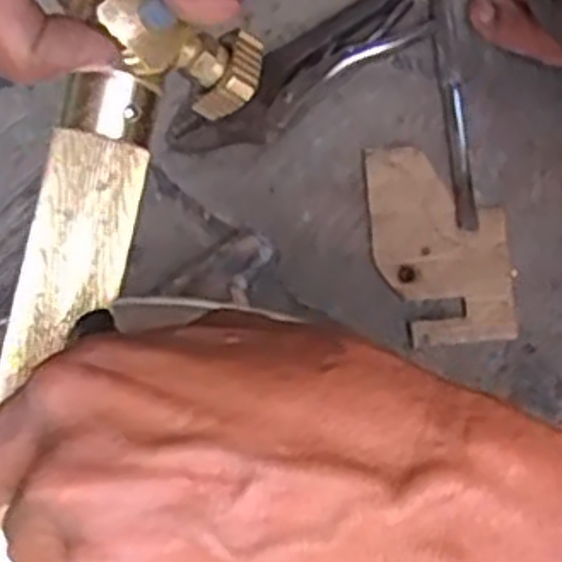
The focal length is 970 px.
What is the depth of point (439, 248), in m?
0.653
